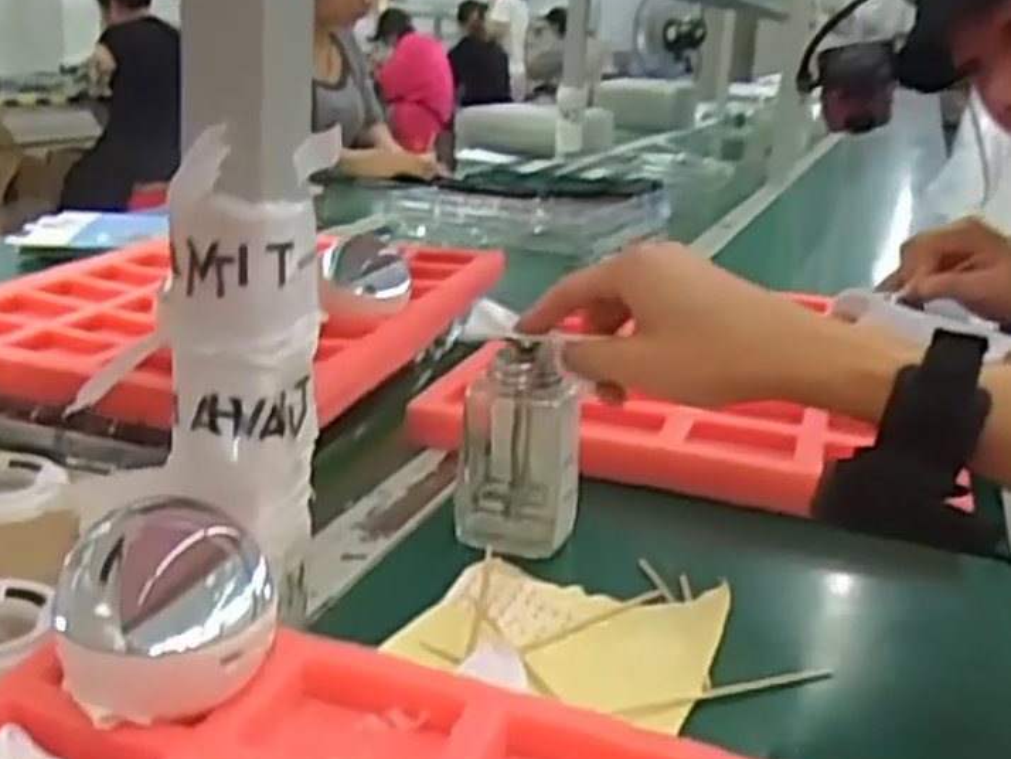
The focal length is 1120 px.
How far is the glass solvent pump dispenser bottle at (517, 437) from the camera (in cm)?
60.0
